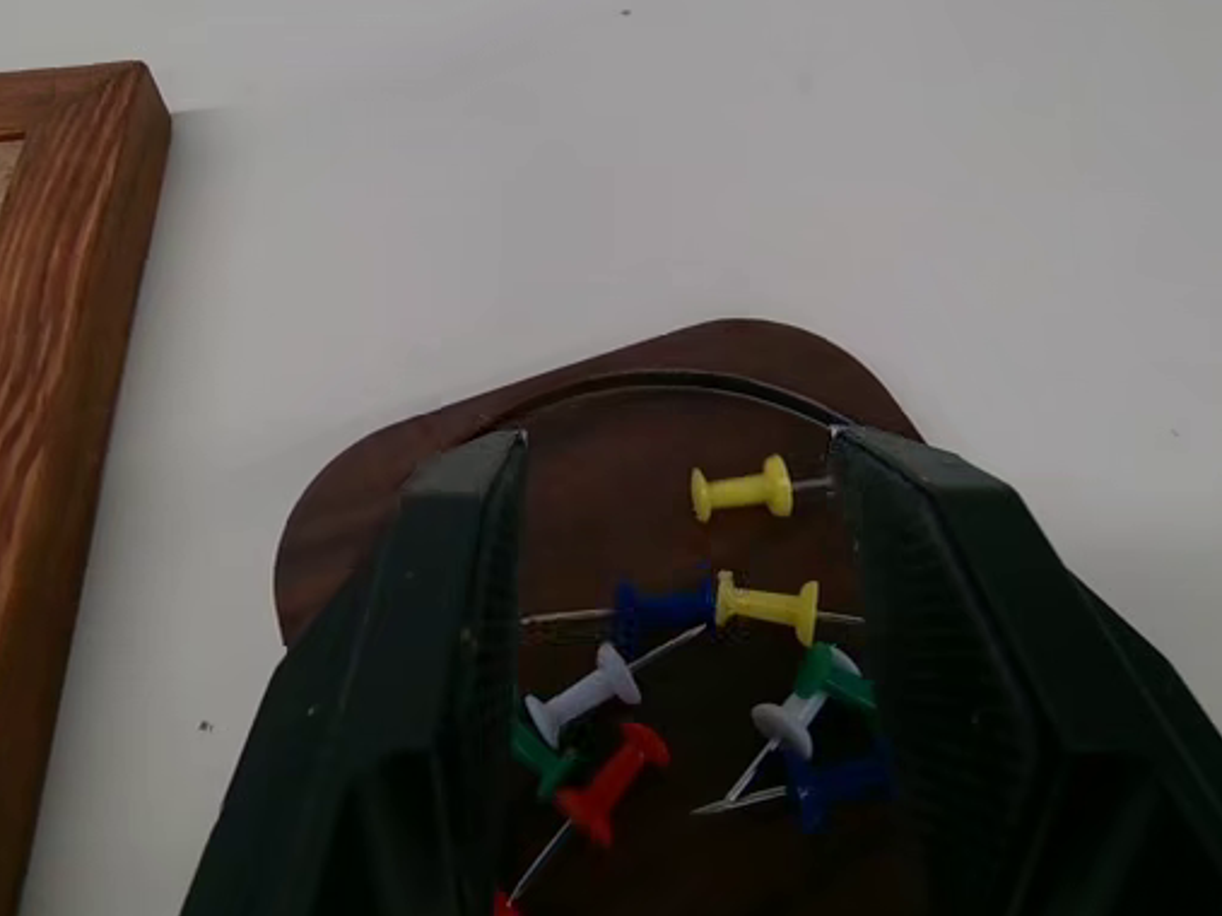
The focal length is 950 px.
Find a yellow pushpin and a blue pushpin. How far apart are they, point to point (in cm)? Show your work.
Yellow pushpin: pixel (736, 603), depth ≈ 12.7 cm
Blue pushpin: pixel (639, 615), depth ≈ 12.8 cm
Difference in the image plane ≈ 1.3 cm
Depth difference = 12.8 − 12.7 = 0.1 cm
Total distance = √(difference in the image plane² + depth difference²) = √(1.3² + 0.1²) = 1.3 cm
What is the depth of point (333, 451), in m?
0.147
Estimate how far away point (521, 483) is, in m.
0.117
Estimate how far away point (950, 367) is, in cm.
15.8
